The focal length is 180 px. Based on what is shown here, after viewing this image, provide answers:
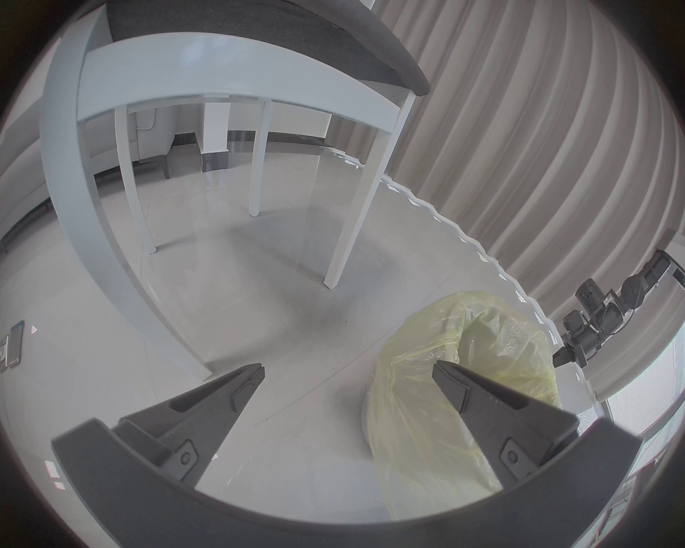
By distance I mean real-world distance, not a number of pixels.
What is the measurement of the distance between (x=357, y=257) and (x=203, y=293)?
0.436 m

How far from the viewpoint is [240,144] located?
111.6 cm

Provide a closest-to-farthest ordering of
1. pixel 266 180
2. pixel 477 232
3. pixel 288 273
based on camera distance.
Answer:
pixel 288 273, pixel 266 180, pixel 477 232

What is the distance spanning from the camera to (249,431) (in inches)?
8.55

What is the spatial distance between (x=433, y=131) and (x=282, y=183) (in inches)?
43.29

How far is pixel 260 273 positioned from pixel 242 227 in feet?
0.654

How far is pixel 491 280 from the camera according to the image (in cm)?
81.6

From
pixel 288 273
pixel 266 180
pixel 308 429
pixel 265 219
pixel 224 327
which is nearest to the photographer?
pixel 308 429

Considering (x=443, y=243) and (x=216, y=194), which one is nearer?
(x=216, y=194)

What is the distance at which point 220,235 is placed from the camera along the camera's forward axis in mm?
472

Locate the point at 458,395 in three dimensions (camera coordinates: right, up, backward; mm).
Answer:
(52, -54, -65)

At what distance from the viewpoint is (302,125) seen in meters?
1.413

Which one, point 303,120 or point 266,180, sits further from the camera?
point 303,120

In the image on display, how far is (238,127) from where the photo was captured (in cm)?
110.5

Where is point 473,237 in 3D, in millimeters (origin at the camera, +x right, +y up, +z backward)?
(865, 250, -1048)

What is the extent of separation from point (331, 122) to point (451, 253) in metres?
1.714

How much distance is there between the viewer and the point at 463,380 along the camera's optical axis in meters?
0.064

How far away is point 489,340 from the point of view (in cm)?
22.0

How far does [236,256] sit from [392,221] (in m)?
0.710

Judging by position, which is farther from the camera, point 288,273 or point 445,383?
point 288,273

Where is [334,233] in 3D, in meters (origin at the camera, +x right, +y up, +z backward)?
(-0.027, 0.143, -0.636)

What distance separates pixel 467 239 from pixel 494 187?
37.5 cm

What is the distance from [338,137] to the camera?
1.575m
